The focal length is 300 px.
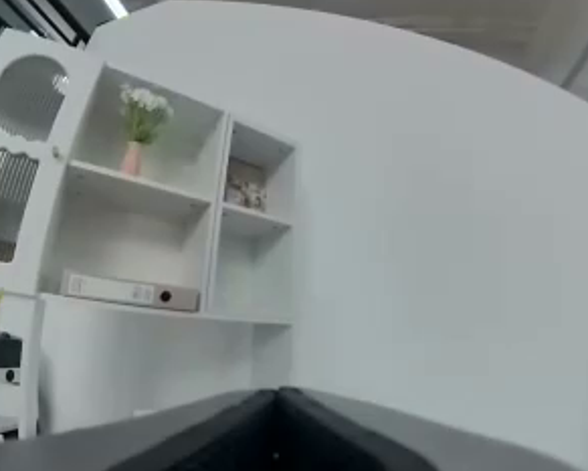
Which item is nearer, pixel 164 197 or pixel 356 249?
pixel 164 197

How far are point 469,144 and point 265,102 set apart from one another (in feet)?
3.210

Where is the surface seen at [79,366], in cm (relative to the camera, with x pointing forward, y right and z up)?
(122.5, -103.7, -64.6)

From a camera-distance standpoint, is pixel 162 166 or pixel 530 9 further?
pixel 530 9

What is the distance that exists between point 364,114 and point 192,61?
1.119m

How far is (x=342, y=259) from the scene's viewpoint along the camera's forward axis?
114.2cm

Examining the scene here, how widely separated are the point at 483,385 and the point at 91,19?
5.517m

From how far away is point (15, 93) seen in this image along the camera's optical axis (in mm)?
579

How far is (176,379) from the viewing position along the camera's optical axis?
114.8 cm

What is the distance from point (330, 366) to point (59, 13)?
11.444 ft

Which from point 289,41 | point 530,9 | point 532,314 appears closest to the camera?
point 532,314

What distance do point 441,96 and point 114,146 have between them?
4.626 feet

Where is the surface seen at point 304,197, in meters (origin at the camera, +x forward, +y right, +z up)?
(1.249, 0.042, 0.158)

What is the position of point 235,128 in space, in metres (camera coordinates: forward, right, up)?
(0.970, -0.194, 0.358)

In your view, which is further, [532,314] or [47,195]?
[532,314]

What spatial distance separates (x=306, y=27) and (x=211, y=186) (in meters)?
1.380

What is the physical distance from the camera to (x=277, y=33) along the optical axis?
5.330 ft

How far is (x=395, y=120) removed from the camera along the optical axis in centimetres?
129.4

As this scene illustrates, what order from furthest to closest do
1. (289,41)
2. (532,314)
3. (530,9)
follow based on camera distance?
(530,9) > (289,41) > (532,314)

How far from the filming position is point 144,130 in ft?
2.535

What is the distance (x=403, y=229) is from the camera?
1136 millimetres

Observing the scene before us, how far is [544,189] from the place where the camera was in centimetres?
109.8

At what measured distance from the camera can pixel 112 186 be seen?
72.5 cm
